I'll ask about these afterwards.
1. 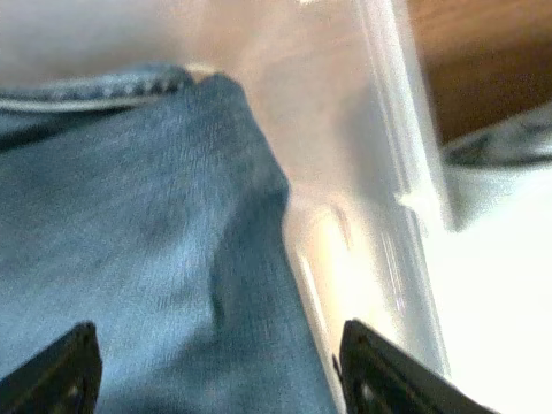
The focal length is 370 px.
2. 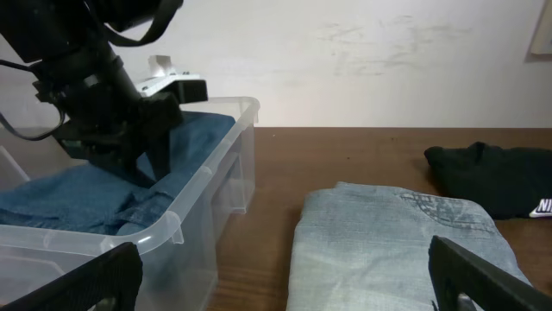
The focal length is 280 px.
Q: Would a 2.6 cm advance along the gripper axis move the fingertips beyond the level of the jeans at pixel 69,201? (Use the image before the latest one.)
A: No
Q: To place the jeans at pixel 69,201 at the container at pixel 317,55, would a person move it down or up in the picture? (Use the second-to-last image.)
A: up
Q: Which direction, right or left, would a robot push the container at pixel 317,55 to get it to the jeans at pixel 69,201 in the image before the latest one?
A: left
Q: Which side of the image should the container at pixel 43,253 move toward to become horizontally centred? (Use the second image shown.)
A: right
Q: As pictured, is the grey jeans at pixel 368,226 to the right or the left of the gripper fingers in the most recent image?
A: right
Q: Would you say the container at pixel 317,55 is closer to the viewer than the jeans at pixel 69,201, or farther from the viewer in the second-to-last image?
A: farther
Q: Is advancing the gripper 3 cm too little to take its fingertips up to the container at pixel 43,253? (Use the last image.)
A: Yes
